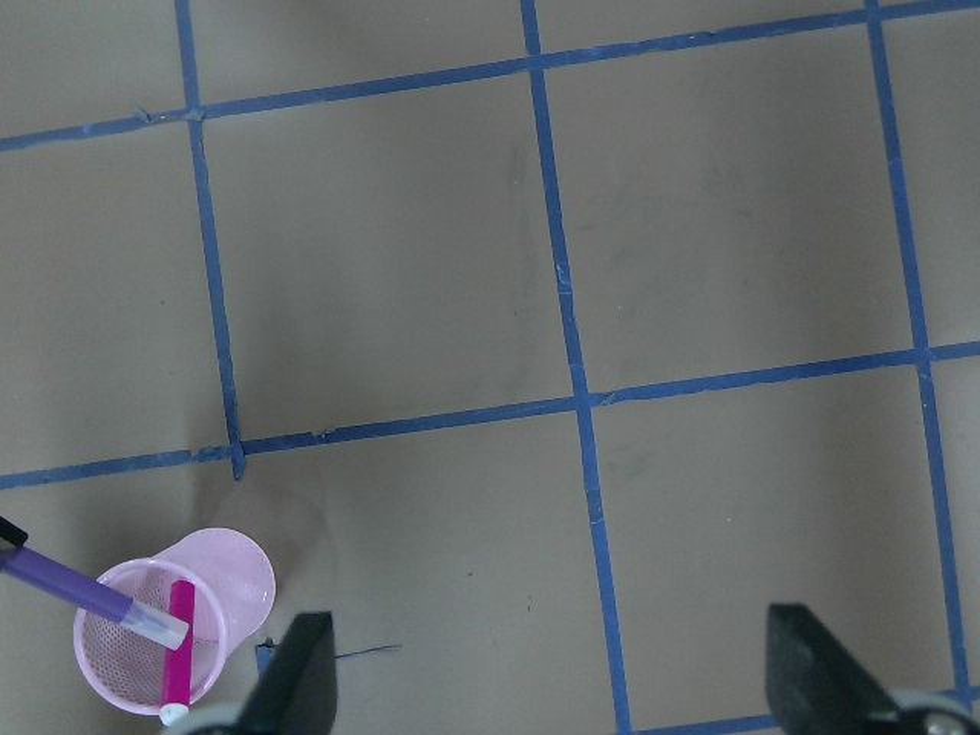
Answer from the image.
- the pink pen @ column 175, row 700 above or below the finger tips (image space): below
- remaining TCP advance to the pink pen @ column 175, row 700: 229 mm
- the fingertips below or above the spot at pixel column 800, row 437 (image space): below
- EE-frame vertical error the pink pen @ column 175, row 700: down: 159 mm
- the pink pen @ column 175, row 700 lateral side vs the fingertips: left
